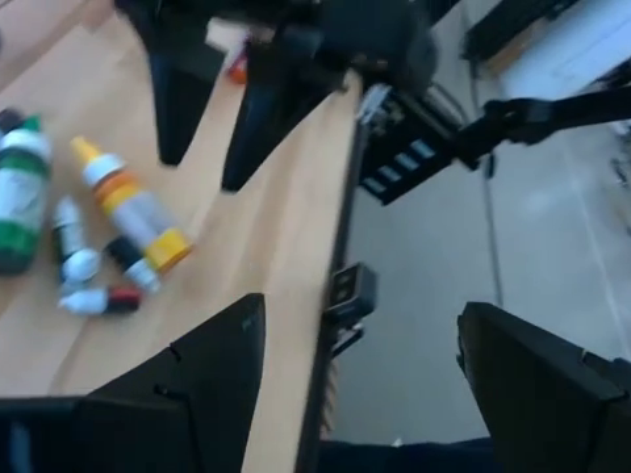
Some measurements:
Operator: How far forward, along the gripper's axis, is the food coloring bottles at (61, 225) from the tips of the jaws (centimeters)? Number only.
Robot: 17.8
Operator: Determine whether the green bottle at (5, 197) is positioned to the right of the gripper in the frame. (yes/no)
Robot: no
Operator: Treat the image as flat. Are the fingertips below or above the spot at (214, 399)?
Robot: above
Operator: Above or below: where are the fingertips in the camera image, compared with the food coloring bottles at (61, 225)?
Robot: below
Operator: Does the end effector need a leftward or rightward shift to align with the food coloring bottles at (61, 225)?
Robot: left
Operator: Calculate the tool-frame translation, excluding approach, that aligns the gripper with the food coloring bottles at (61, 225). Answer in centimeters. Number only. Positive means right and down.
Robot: [-19.3, 3.2]
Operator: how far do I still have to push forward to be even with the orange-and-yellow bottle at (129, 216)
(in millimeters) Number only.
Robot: 200
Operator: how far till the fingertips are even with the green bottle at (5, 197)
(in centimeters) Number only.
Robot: 15.4
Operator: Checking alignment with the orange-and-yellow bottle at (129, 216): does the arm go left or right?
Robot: left
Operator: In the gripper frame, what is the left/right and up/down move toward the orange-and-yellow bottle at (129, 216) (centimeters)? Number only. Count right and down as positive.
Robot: [-15.6, 3.2]
